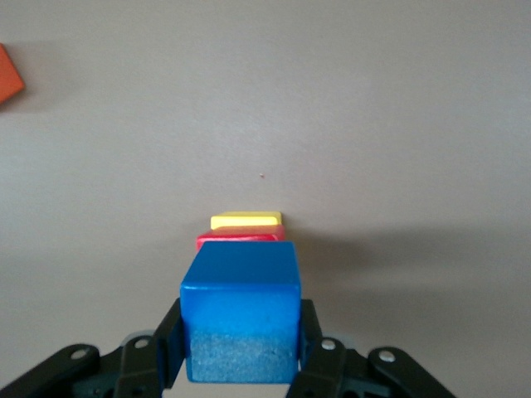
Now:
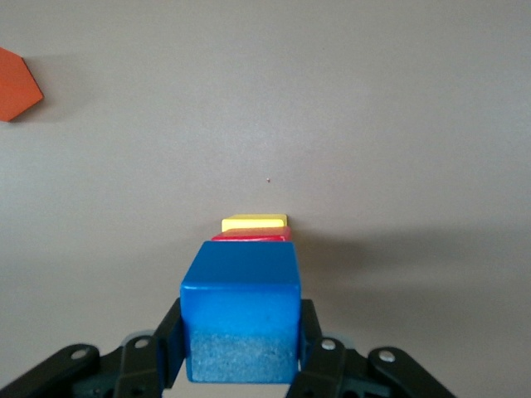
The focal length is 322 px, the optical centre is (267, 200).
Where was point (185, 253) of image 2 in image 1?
[174, 252]
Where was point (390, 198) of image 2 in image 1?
[390, 195]
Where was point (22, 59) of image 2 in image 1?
[2, 45]
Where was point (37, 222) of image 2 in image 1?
[18, 218]
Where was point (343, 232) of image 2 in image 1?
[341, 231]
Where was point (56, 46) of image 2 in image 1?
[37, 32]
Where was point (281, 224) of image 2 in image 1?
[275, 222]
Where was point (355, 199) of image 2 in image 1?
[353, 196]
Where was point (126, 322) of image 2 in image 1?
[112, 323]
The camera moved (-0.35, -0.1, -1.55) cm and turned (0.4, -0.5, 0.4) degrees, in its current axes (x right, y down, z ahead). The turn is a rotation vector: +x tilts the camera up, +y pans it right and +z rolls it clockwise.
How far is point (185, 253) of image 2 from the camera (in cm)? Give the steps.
Match in image 1: (174, 252)
Lens distortion: small
With the camera's turn undone = (174, 252) rotated by (-0.4, 0.5, -0.4) degrees = (177, 255)
Disparity in x = 177 - 185 = -8 px, too small to triangulate
Estimated depth ≈ 31.4 cm
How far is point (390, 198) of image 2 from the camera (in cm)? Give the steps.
Match in image 1: (390, 195)
Lens distortion: small
With the camera's turn undone = (390, 195) rotated by (-0.4, 0.5, -0.4) degrees = (393, 196)
Disparity in x = 393 - 390 = 3 px, too small to triangulate
Estimated depth ≈ 28.8 cm
